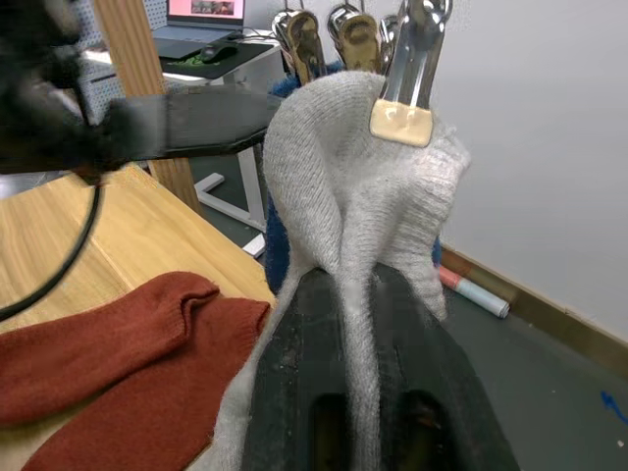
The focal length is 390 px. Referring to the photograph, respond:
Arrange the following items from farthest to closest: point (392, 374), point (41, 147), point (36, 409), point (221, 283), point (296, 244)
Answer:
point (221, 283), point (36, 409), point (41, 147), point (296, 244), point (392, 374)

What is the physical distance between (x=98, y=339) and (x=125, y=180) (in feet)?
0.835

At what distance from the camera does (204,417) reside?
0.254 m

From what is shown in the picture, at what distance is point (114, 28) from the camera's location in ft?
1.257

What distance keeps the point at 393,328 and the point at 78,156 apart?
0.129 m

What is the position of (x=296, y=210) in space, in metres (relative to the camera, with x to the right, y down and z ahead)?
(-0.004, -0.005, 0.091)

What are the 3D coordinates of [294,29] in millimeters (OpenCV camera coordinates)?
(-7, -75, 141)

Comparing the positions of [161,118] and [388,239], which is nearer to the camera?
[388,239]

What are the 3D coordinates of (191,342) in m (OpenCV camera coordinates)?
(-0.094, 0.084, 0.292)

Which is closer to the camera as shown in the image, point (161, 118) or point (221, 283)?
point (161, 118)

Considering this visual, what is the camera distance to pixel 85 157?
0.454 ft

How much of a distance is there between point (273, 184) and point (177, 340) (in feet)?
0.756

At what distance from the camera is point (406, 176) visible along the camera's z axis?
0.101m

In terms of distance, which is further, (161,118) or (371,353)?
(161,118)

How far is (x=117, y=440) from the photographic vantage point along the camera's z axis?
24.2 centimetres

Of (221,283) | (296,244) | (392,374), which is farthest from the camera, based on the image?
(221,283)

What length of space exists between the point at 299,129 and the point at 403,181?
0.030 metres

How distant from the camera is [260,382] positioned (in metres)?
0.061

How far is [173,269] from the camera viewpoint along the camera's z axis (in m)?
0.359

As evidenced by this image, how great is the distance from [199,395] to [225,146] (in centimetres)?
19.8

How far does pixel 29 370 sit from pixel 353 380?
0.305 meters

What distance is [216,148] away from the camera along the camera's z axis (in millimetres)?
134

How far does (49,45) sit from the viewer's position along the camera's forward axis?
4.96 inches
